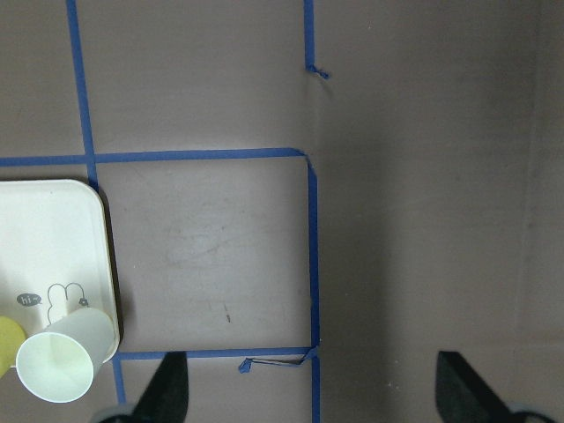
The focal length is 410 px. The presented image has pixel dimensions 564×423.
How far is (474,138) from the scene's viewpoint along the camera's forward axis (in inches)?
17.31

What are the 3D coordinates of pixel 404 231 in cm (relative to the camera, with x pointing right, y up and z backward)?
(13.6, -2.0, -46.0)

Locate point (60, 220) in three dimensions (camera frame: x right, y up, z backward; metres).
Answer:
(-0.249, -0.008, -0.454)

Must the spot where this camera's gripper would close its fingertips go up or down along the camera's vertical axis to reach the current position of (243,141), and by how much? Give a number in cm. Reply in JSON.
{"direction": "up", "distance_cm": 13.5}

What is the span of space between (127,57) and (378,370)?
452 mm

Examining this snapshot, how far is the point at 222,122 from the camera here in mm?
435

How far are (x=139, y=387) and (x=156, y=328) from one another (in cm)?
8.2

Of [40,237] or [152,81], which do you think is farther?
[40,237]

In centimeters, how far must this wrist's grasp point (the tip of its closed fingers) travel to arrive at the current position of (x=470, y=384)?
5.8

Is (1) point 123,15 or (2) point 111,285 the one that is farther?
(2) point 111,285

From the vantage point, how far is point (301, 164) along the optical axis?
0.444 metres

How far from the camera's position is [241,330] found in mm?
483

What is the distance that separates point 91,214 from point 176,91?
16.6cm

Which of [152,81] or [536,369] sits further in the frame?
[536,369]

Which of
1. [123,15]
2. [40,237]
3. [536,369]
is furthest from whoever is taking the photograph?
[536,369]

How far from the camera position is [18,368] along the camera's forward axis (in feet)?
1.307

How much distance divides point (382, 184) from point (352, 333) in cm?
18.0

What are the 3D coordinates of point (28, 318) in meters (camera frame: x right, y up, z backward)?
(-0.300, -0.124, -0.479)

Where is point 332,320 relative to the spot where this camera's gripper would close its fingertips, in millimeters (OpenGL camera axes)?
(45, -69, -321)

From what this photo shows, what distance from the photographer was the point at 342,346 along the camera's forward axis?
48.8cm

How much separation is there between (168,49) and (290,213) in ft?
0.699

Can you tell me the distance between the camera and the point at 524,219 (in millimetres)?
458

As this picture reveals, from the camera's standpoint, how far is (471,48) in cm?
42.1

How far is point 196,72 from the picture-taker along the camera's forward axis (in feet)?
1.392

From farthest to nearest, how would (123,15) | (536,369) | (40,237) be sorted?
(536,369), (40,237), (123,15)

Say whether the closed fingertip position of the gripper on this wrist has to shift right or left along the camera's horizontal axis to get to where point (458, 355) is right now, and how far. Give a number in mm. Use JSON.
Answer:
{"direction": "right", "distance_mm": 47}

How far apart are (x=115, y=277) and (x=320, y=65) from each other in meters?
0.327
